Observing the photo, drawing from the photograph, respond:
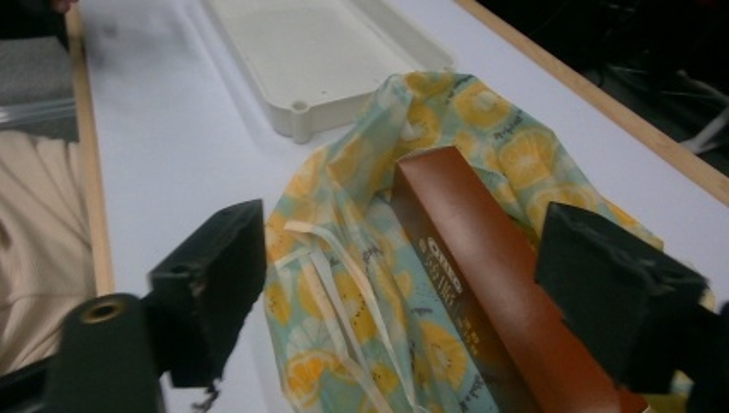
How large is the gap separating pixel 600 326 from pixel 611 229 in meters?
0.020

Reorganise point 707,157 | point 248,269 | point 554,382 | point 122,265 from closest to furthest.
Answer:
point 248,269 → point 554,382 → point 122,265 → point 707,157

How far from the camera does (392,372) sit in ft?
0.689

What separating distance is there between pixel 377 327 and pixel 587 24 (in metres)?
1.786

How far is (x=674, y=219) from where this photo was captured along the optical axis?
33.5 centimetres

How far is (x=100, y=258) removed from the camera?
0.843 feet

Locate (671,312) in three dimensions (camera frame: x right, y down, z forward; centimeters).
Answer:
(5.2, 1.8, 6.2)

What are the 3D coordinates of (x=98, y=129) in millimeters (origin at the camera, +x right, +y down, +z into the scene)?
(-236, -68, 331)

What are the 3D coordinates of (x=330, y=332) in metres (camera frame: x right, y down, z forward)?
(-0.019, 0.075, 0.221)

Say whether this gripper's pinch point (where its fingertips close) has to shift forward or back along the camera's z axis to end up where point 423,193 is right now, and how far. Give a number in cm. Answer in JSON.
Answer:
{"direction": "forward", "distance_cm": 13.5}

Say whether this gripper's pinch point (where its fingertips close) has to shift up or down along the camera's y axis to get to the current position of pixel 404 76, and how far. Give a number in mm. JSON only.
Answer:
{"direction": "up", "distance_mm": 102}

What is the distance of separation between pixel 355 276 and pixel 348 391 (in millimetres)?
67

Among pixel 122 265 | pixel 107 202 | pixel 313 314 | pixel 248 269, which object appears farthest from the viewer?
pixel 107 202

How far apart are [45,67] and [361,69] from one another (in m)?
1.379

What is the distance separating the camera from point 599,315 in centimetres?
7.4

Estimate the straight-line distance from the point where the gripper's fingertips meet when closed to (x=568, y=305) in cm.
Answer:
5.0

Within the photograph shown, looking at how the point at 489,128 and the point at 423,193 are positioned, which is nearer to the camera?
the point at 423,193

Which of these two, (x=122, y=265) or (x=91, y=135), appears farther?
(x=91, y=135)

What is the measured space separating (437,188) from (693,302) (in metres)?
0.191

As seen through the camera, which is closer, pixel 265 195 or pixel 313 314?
pixel 313 314

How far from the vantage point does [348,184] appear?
0.802 ft

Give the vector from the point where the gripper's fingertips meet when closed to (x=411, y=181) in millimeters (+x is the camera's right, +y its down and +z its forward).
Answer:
(24, -23, 141)

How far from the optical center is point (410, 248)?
0.922 ft

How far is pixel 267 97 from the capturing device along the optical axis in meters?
0.322

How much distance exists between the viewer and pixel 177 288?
0.065m

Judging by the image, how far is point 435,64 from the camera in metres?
0.415

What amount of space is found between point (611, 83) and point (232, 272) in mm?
2045
